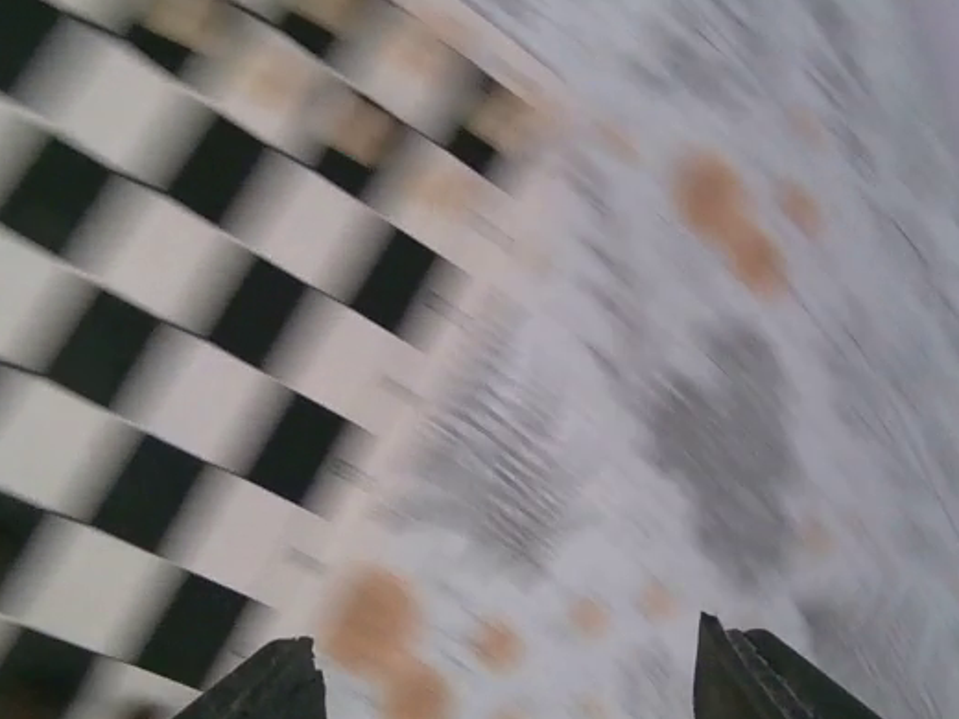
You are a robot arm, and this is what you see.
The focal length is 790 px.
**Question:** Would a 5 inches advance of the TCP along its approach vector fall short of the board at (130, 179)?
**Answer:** Yes

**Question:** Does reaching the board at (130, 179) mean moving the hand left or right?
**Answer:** Left

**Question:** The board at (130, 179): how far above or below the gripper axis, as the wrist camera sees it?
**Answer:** Up: 0.9 inches

